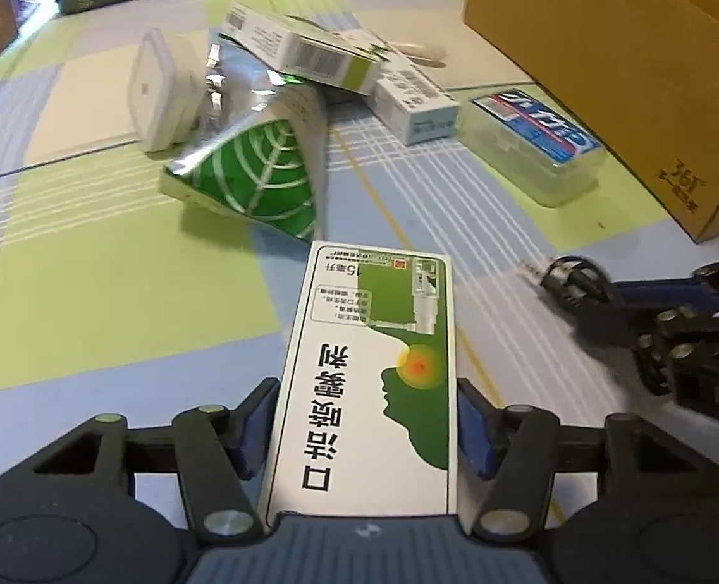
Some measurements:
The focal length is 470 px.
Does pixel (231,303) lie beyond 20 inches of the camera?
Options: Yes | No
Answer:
No
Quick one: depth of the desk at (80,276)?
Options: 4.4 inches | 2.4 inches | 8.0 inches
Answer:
8.0 inches
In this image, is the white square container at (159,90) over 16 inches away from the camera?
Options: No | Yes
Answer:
No
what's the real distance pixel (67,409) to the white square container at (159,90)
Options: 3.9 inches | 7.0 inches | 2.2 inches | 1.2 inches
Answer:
7.0 inches
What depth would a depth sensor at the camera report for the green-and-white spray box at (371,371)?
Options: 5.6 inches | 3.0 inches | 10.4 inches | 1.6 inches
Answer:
5.6 inches
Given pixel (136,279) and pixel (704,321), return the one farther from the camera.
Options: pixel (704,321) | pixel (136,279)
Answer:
pixel (136,279)
